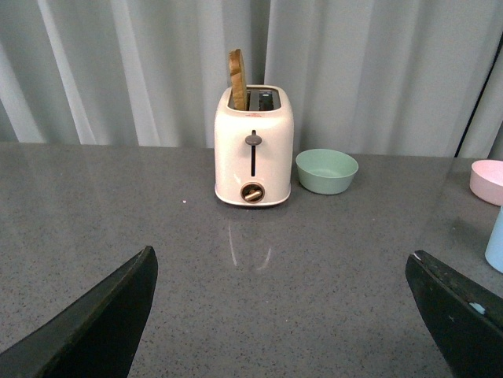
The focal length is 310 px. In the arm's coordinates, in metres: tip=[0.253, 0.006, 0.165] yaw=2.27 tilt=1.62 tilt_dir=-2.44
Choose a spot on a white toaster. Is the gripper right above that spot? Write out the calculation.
White toaster: at (254, 138)
Going straight down, the gripper lands: below the image
Offset right in the image ≈ -0.001 m
Offset up in the image ≈ 0.353 m
Image right, in the arm's axes = (cos(yaw), sin(yaw)) = (cos(2.27), sin(2.27)) = (-0.644, 0.765)
Image up, in the arm's axes = (-sin(yaw), cos(yaw)) = (-0.765, -0.644)
Move = offset right · image right + offset up · image up = -0.001 · (-0.644, 0.765) + 0.353 · (-0.765, -0.644) = (-0.269, -0.228) m
New position = tip + move = (0.253, 0.006) + (-0.269, -0.228) = (-0.016, -0.222) m
Length of the move = √((-0.269)² + (-0.228)²) = 0.353 m
Lined up (within 0.02 m)? 0.353 ≥ 0.02, so no
